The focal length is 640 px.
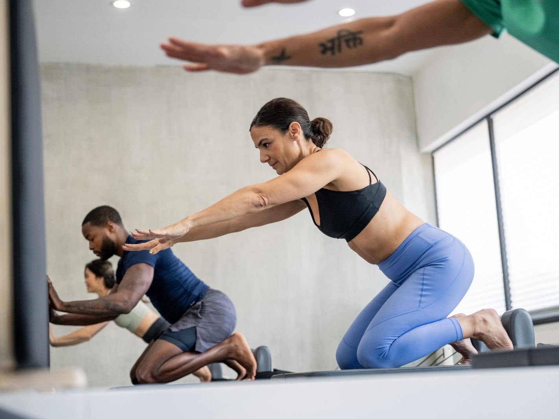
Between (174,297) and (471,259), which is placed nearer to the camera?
(471,259)

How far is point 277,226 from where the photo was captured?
517 cm

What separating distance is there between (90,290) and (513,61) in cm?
318

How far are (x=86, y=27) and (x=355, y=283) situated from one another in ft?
9.20

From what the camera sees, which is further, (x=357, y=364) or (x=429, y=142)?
(x=429, y=142)

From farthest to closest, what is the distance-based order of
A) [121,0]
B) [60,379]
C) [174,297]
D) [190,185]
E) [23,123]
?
1. [190,185]
2. [121,0]
3. [174,297]
4. [23,123]
5. [60,379]

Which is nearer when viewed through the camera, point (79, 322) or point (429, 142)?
point (79, 322)

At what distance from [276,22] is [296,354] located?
248 cm

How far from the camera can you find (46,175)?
4.96m

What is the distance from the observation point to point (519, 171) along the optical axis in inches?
170

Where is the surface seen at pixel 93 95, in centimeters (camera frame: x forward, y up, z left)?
(511, 91, 148)

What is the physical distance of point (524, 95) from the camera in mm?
4337

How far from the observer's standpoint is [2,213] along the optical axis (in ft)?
2.18

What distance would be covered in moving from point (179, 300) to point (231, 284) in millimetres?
2178

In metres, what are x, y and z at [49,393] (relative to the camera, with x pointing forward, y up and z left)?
(0.55, -0.16, 0.20)

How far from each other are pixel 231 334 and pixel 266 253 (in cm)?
215

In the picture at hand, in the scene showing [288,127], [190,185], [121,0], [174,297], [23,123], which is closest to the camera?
[23,123]

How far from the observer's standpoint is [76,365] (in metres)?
4.71

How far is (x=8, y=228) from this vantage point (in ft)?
2.24

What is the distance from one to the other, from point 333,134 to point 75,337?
103 inches

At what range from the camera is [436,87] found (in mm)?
5264

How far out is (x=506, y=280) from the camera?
174 inches

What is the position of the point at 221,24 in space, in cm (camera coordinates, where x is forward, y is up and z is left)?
(432, 125, 39)
